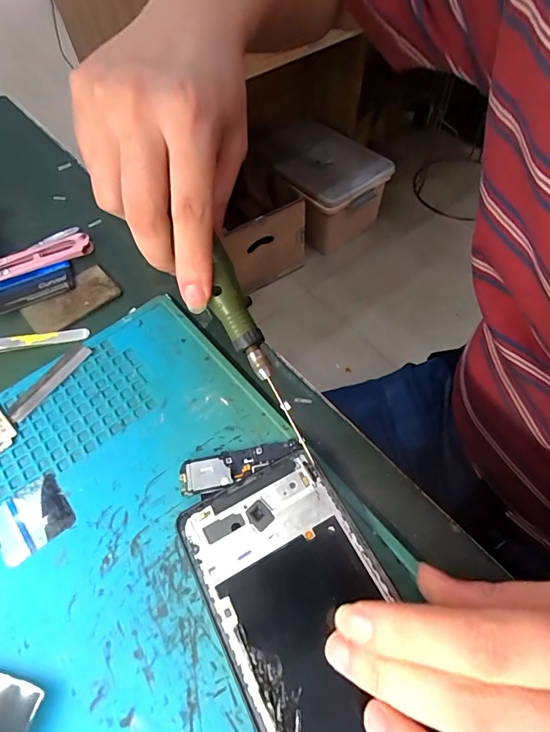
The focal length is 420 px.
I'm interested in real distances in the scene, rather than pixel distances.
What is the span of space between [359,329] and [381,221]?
465 mm

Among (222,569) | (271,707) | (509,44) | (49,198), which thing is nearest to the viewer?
(271,707)

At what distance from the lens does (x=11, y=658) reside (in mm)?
180

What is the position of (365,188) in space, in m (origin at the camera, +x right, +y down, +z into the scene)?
(0.264, -0.519, 1.221)

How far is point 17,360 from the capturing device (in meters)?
0.264

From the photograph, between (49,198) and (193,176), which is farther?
(49,198)

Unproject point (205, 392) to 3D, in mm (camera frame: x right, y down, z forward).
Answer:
(-41, 15, 246)

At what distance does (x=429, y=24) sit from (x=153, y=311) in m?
0.281

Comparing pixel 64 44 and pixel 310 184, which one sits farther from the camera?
pixel 310 184

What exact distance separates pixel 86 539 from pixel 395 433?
362 millimetres

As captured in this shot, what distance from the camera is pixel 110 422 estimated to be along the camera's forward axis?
0.240 m

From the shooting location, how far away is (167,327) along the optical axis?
27.2 cm

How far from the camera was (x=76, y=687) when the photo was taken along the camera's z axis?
0.176 m

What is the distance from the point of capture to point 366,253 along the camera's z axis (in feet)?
4.430

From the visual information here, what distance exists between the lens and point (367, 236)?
4.520 ft

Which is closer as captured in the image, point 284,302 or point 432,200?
point 284,302

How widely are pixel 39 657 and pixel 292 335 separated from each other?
103.2 cm

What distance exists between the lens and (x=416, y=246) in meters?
1.343

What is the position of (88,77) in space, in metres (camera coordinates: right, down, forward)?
(-0.086, -0.133, 0.193)

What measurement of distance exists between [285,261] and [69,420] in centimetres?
111.7

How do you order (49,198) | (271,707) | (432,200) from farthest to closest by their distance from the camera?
(432,200), (49,198), (271,707)

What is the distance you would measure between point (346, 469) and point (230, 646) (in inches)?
3.78

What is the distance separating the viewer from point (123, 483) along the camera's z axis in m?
0.221
